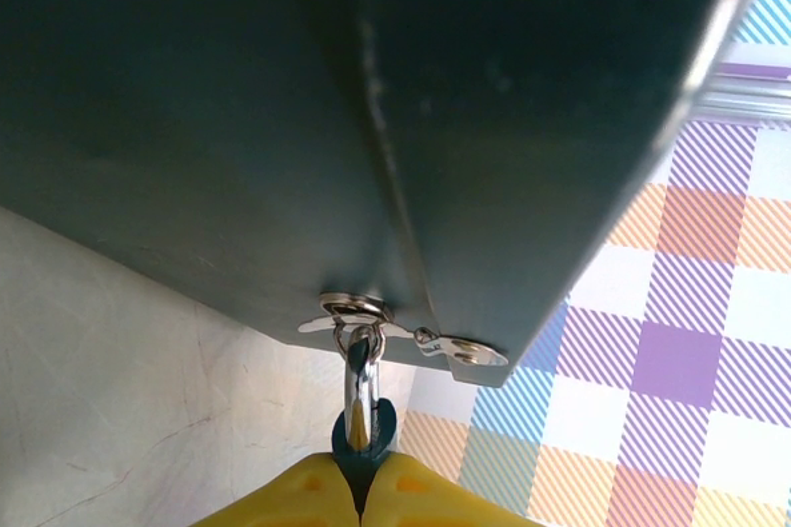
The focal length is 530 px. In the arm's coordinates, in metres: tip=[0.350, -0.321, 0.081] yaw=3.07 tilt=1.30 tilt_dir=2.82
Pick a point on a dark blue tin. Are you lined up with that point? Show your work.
Dark blue tin: at (272, 130)
Spot straight below the gripper: (74, 413)
Gap right in the picture: about -0.006 m (as if seen from straight overhead; perspective puts the point's pixel right of the landing spot)
Gap up in the picture: about 0.068 m
Picture right, in the arm's axes = (cos(yaw), sin(yaw)) = (cos(3.07), sin(3.07)) = (-0.997, 0.072)
Picture up, in the arm's axes = (-sin(yaw), cos(yaw)) = (-0.072, -0.997)
Move = gap right * picture right + gap up * picture up = -0.006 * (-0.997, 0.072) + 0.068 * (-0.072, -0.997) = (0.001, -0.068) m
Target = tip + move = (0.350, -0.321) + (0.001, -0.068) = (0.351, -0.389) m
Distance to move = sqrt(0.001^2 + (-0.068)^2) = 0.068 m
Lined up (within 0.02 m)? 0.068 >= 0.02, so no
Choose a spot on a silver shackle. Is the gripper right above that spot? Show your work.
Silver shackle: at (362, 367)
Spot straight below the gripper: (74, 413)
Gap right in the picture: about 0.012 m
Gap up in the picture: about 0.018 m
Picture right, in the arm's axes = (cos(yaw), sin(yaw)) = (cos(3.07), sin(3.07)) = (-0.997, 0.072)
Picture up, in the arm's axes = (-sin(yaw), cos(yaw)) = (-0.072, -0.997)
Move = gap right * picture right + gap up * picture up = 0.012 * (-0.997, 0.072) + 0.018 * (-0.072, -0.997) = (-0.013, -0.017) m
Target = tip + move = (0.350, -0.321) + (-0.013, -0.017) = (0.337, -0.338) m
Distance to move = sqrt((-0.013)^2 + (-0.017)^2) = 0.021 m
Lined up (within 0.02 m)? 0.021 >= 0.02, so no
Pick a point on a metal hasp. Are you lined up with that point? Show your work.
Metal hasp: at (362, 314)
Spot straight below the gripper: (74, 413)
Gap right in the picture: about 0.018 m
Gap up in the picture: about 0.024 m
Picture right, in the arm's axes = (cos(yaw), sin(yaw)) = (cos(3.07), sin(3.07)) = (-0.997, 0.072)
Picture up, in the arm's axes = (-sin(yaw), cos(yaw)) = (-0.072, -0.997)
Move = gap right * picture right + gap up * picture up = 0.018 * (-0.997, 0.072) + 0.024 * (-0.072, -0.997) = (-0.020, -0.023) m
Target = tip + move = (0.350, -0.321) + (-0.020, -0.023) = (0.330, -0.344) m
Distance to move = sqrt((-0.020)^2 + (-0.023)^2) = 0.030 m
Lined up (within 0.02 m)? 0.030 >= 0.02, so no
